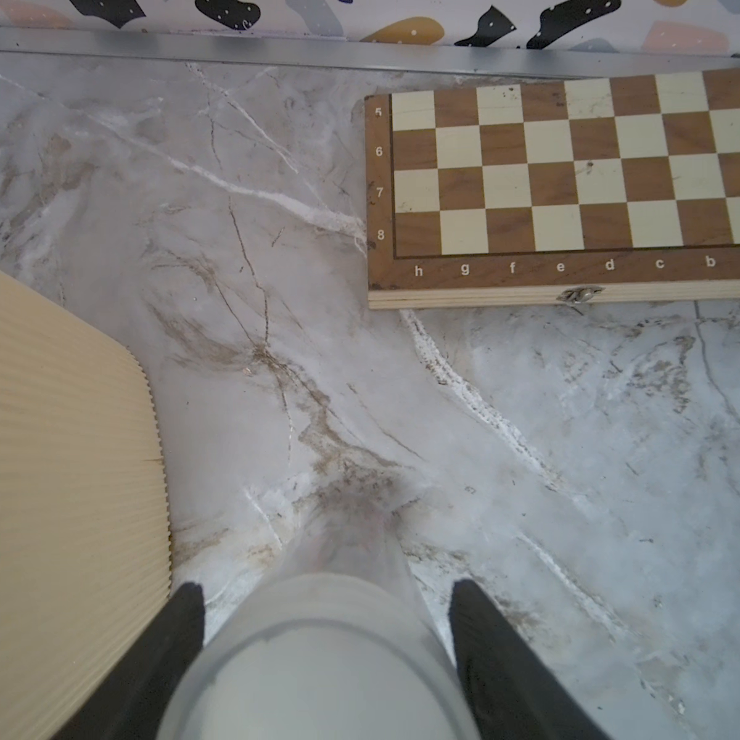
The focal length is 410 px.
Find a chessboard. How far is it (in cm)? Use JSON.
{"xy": [622, 189], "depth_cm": 23.1}
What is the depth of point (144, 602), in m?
0.209
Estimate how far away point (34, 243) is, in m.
0.292
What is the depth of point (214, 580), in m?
0.241
